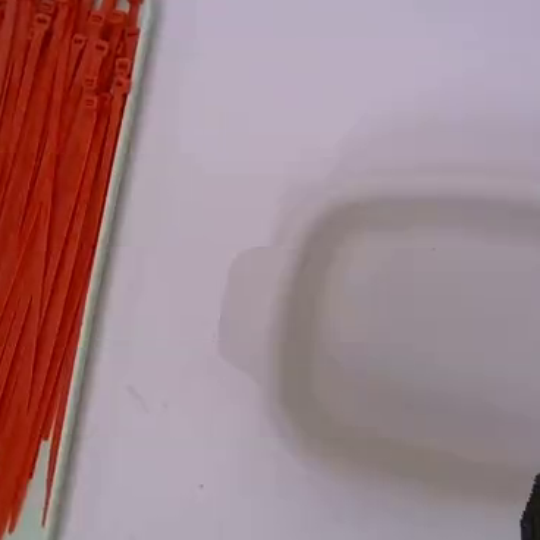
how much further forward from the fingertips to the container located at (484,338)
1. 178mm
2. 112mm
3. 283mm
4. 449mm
1.
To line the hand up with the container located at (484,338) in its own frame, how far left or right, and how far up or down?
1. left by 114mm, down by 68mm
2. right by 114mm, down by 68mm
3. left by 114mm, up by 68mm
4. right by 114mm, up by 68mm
2.
